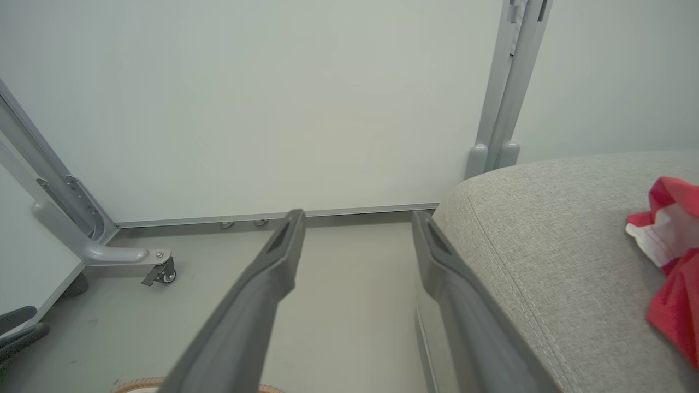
In camera coordinates, the spot at (x=314, y=161) has a depth of 59.8 cm.
The spot at (x=560, y=352) appears at a camera distance of 16.9 cm.
Looking at the spot at (x=440, y=17) and the spot at (x=285, y=107), what sits nearer the lens is the spot at (x=440, y=17).
In this image, the depth of the spot at (x=476, y=86) is roughly 50.0 cm.
